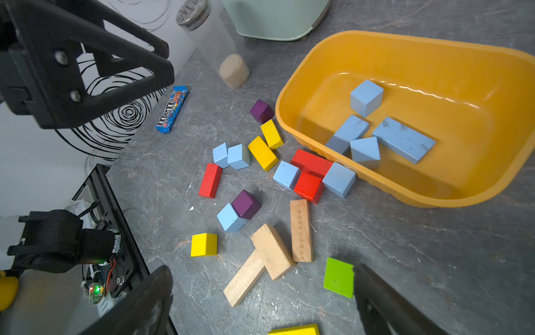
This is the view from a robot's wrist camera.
If the camera had to dodge the yellow tub located at column 459, row 90, which way should it dodge, left or right? Left
A laser rangefinder at the camera fires one pulse that strikes both the yellow block located at column 259, row 149 and the green cube located at column 338, row 282. Does the reflection off the yellow block located at column 259, row 149 come back later? Yes
Putting the blue building block located at column 411, row 144 and the yellow block located at column 259, row 149 in a lunchbox without changing their sideways order in the image, on which side does the yellow block located at column 259, row 149 end up: left or right? Left
Putting the yellow block located at column 259, row 149 and the blue building block located at column 411, row 144 in a lunchbox without changing their sideways order in the image, on which side does the yellow block located at column 259, row 149 end up: left or right? Left
